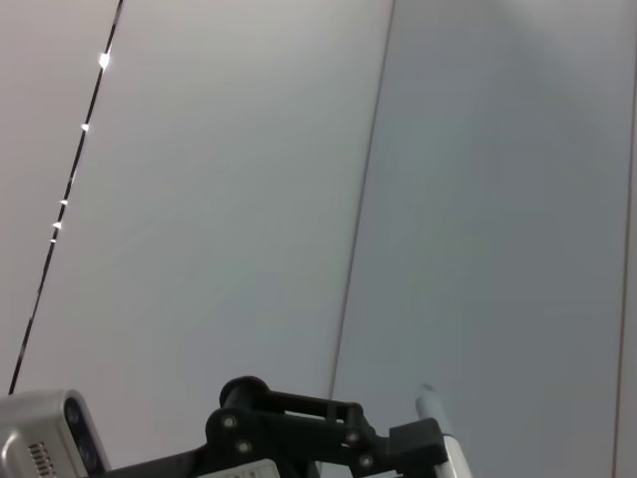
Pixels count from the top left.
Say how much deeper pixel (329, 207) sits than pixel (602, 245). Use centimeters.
32.5 centimeters
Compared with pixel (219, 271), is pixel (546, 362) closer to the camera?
yes
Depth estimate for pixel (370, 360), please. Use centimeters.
81.5 centimeters
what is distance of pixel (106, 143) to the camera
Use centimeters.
78.3 centimeters
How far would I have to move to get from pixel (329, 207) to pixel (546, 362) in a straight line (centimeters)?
39.6 centimeters
